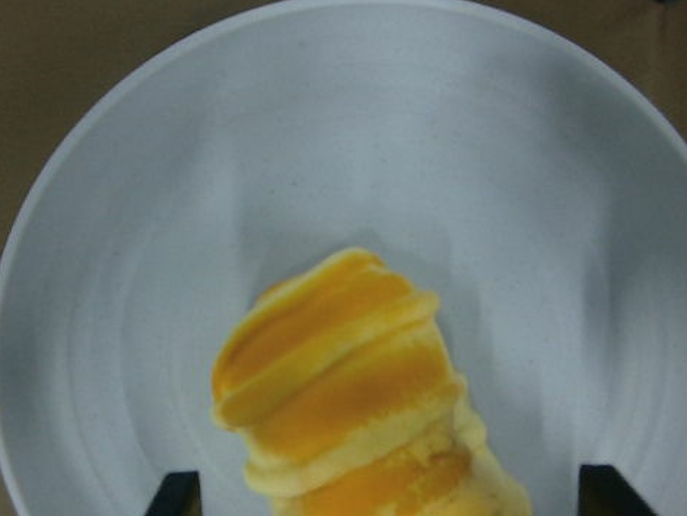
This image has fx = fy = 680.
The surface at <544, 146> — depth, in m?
0.184 m
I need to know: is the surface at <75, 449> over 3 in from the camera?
Yes
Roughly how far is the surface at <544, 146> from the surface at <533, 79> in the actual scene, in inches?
0.8 in
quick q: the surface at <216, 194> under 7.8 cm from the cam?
No
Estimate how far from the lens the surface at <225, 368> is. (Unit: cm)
17.1 cm
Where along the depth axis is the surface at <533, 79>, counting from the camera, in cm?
17.3 cm
